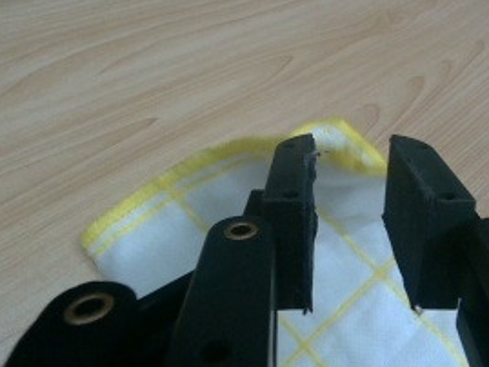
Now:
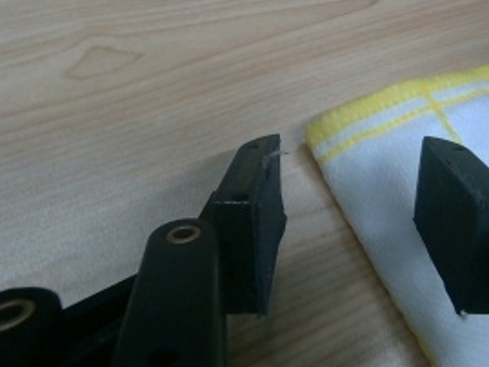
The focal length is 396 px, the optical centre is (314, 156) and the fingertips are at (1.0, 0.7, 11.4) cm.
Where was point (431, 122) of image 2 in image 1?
[174, 210]
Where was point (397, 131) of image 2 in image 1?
[146, 224]
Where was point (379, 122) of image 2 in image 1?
[130, 220]
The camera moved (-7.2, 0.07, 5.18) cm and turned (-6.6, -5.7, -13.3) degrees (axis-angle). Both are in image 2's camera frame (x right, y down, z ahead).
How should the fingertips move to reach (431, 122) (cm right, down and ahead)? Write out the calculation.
Same point in image 1: (174, 210)
Lens distortion: small
With the camera's turn undone = (174, 210) rotated by (6.6, 5.7, 13.3) degrees = (214, 136)
Shift in x = 214 - 431 = -217 px
Pixels from centre = 214 - 314 = -100 px
Depth = (focal length · move right - pixels from centre · move ahead) / shift = (396 · (-7.2) - (-100) · 5.18) / (-217) = (-2851.2 - (-518)) / (-217) = -2333.2 / (-217) = 10.8 cm
Right of the camera = (x - centre x) · depth / focal length = (431 - 314) · 10.8 / 396 = 3.2 cm
Down from the camera = (y - centre y) · depth / focal length = (122 - 156) · 10.8 / 396 = -0.9 cm
From the fingertips = (right, down, depth) - fingertips = (3.2, -0.9, 10.8) - (1.0, 0.7, 11.4) = (2.2, -1.6, -0.6) cm
Between the fingers? maybe
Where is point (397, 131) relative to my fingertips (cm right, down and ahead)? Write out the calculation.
Same point in image 1: (146, 224)
Lens distortion: small
With the camera's turn undone = (146, 224) rotated by (6.6, 5.7, 13.3) degrees = (186, 142)
Shift in x = 186 - 397 = -211 px
Pixels from centre = 186 - 314 = -128 px
Depth = (focal length · move right - pixels from centre · move ahead) / shift = (396 · (-7.2) - (-128) · 5.18) / (-211) = (-2851.2 - (-663.04)) / (-211) = -2188.16 / (-211) = 10.4 cm
Right of the camera = (x - centre x) · depth / focal length = (397 - 314) · 10.4 / 396 = 2.2 cm
Down from the camera = (y - centre y) · depth / focal length = (131 - 156) · 10.4 / 396 = -0.7 cm
From the fingertips = (right, down, depth) - fingertips = (2.2, -0.7, 10.4) - (1.0, 0.7, 11.4) = (1.2, -1.4, -1.0) cm
Between the fingers? maybe
